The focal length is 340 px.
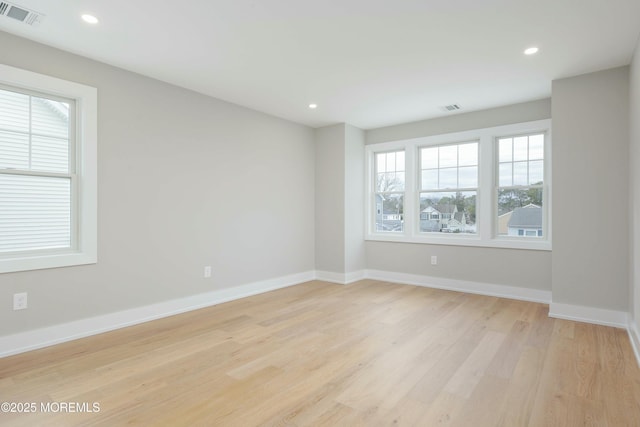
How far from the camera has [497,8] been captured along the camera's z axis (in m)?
2.41

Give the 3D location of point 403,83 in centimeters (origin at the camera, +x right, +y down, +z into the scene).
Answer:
(92, -144, 381)

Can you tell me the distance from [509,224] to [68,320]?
5.15m

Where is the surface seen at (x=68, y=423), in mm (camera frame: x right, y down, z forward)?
(-1354, 1131, 1853)

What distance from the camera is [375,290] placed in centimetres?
498

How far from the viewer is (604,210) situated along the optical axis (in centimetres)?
346

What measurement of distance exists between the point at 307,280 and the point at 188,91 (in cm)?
327

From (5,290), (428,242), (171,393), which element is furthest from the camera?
(428,242)

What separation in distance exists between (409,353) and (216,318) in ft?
6.67

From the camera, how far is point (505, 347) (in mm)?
2898

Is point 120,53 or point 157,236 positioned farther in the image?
point 157,236

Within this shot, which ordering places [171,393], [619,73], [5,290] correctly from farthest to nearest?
[619,73] → [5,290] → [171,393]

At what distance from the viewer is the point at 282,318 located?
3670mm

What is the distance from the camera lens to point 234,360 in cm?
263

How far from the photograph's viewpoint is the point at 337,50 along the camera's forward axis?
10.0 feet

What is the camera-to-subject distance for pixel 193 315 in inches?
149

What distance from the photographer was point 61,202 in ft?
10.1

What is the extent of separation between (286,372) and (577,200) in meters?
3.39

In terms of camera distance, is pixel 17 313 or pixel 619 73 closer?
pixel 17 313

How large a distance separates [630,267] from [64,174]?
528 cm

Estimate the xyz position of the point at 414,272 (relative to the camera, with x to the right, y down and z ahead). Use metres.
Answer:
(1.48, 0.92, 5.38)

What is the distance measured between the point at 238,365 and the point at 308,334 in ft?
2.69

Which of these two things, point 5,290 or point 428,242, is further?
point 428,242
